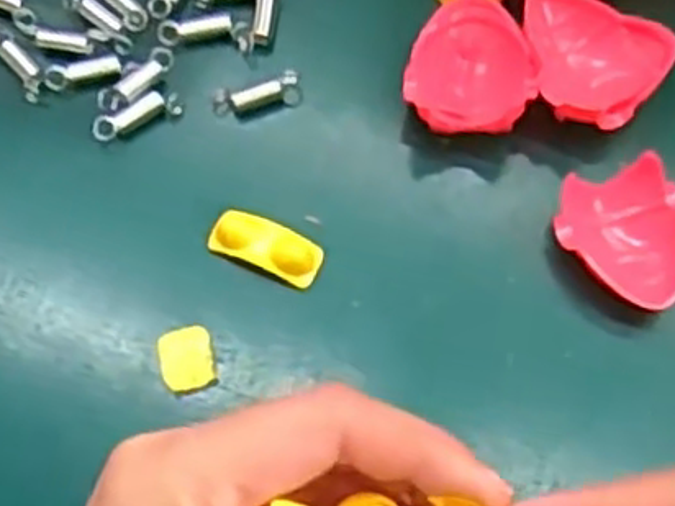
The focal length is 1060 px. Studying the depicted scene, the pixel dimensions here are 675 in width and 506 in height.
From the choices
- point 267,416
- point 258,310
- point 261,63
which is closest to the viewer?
point 267,416

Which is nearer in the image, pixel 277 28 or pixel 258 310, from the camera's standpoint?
pixel 258 310

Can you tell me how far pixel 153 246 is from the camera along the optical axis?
320 millimetres

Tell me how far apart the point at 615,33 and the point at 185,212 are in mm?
144

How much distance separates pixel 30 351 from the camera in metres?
0.31

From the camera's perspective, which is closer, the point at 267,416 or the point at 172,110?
the point at 267,416

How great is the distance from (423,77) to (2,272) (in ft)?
0.45

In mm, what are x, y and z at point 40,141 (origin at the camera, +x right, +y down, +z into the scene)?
(-90, -34, 334)

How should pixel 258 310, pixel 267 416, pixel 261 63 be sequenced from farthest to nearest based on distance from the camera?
1. pixel 261 63
2. pixel 258 310
3. pixel 267 416

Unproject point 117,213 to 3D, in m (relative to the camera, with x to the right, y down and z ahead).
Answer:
(-0.065, -0.012, 0.324)

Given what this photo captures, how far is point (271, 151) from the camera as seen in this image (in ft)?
1.10

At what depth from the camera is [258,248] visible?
311 millimetres

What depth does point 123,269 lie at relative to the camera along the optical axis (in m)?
0.32

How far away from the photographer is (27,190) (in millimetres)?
328

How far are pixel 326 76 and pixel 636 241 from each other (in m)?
0.11

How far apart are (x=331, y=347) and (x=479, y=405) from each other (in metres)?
0.05

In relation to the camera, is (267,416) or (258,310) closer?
(267,416)

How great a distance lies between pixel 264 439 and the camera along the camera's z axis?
21.0 cm

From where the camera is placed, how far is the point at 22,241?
323mm

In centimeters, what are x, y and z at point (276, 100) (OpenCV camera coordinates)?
(-1.9, -4.8, 34.1)

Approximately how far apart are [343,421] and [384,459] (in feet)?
0.04

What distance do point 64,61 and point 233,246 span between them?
8.2 centimetres

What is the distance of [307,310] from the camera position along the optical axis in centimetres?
31.1
